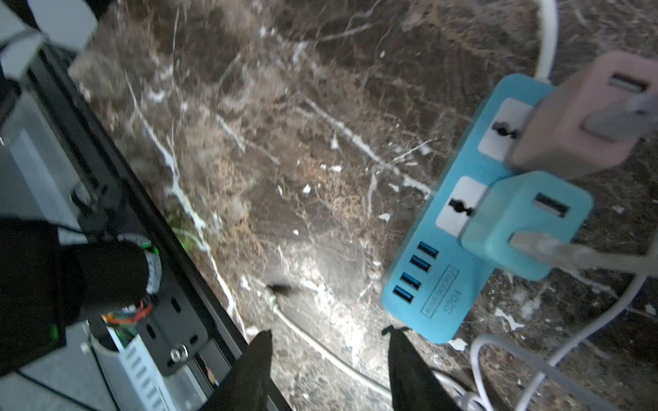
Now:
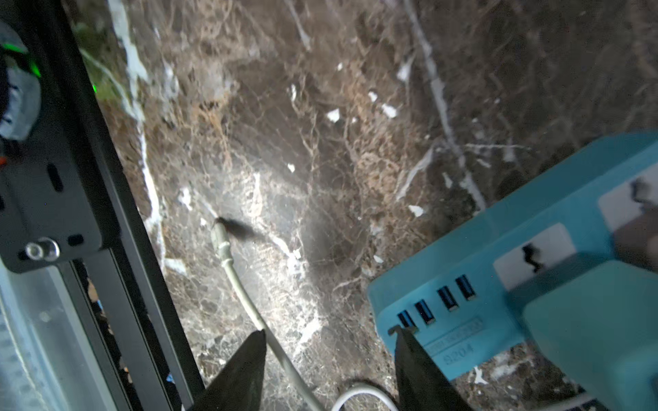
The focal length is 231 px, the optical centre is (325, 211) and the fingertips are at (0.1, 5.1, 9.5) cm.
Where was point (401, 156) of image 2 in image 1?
[357, 189]
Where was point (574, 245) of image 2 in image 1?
[483, 183]
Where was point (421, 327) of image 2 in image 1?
[414, 293]
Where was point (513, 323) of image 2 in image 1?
[475, 256]
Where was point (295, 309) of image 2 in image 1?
[338, 328]
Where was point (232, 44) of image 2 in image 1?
[240, 184]
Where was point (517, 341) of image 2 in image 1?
[491, 268]
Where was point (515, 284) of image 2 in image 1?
[459, 230]
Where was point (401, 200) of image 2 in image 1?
[371, 215]
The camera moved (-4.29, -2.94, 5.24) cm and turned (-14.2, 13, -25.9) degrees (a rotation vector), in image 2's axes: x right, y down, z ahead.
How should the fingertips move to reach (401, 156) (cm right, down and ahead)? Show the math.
In image 1: (357, 189)
Lens distortion: small
With the camera's turn undone = (357, 189) rotated by (14.2, -13, 25.9) degrees = (326, 136)
Parallax in x = 326 - 401 = -75 px
Pixels from centre = 326 - 325 = 1 px
Depth = (focal length · move right - pixels from centre · move ahead) / parallax = (231 · (-4.29) - 1 · 5.24) / (-75) = (-990.99 - 5.24) / (-75) = -996.23 / (-75) = 13.3 cm
Right of the camera ≈ 4.4 cm
Down from the camera ≈ -3.0 cm
From the fingertips = (right, down, depth) - fingertips = (4.4, -3.0, 13.3) - (0.1, 5.1, 9.5) = (4.3, -8.1, 3.8) cm
Would closing now pinch that exact spot? no
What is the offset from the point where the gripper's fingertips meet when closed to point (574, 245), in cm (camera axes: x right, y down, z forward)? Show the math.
In image 1: (483, 183)
Lens distortion: small
With the camera's turn undone = (483, 183) rotated by (14.2, -13, 25.9) degrees = (428, 187)
Parallax in x = 428 - 574 = -146 px
Pixels from centre = 428 - 325 = 103 px
Depth = (focal length · move right - pixels from centre · move ahead) / parallax = (231 · (-4.29) - 103 · 5.24) / (-146) = (-990.99 - 539.72) / (-146) = -1530.71 / (-146) = 10.5 cm
Right of the camera = (x - centre x) · depth / focal length = (574 - 325) · 10.5 / 231 = 11.3 cm
Down from the camera = (y - centre y) · depth / focal length = (245 - 211) · 10.5 / 231 = 1.5 cm
From the fingertips = (right, down, depth) - fingertips = (11.3, 1.5, 10.5) - (0.1, 5.1, 9.5) = (11.2, -3.6, 1.0) cm
Would closing now pinch that exact spot? no
